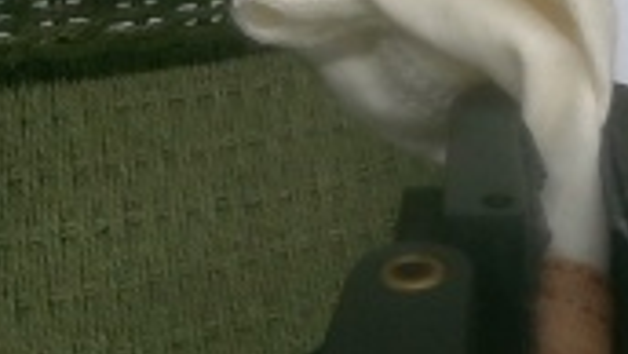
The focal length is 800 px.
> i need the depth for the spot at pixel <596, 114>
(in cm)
9 centimeters.
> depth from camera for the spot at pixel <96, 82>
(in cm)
39 centimeters.
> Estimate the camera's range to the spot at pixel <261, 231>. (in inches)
15 inches.
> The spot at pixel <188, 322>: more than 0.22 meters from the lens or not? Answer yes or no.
Yes.
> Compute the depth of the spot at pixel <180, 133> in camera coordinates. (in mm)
381 millimeters.
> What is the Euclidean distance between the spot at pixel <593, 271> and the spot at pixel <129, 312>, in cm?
30 centimeters.
